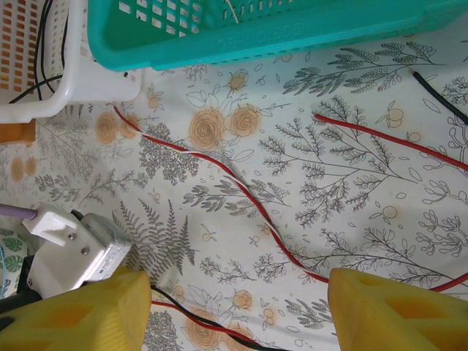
<question>If the gripper is at the image centre, which way, right or left, must it move in the image to reach the teal basket at [159, 34]?</question>
<answer>left</answer>
<question>If I add a logo on one half, which half makes it overlap the part of the teal basket at [159, 34], left or right?</question>
<answer>left</answer>
<question>Should someone behind the camera, looking the same way, grab the white basket at [86, 82] with their left or right hand to avoid reaching across their body?</question>
<answer>left</answer>
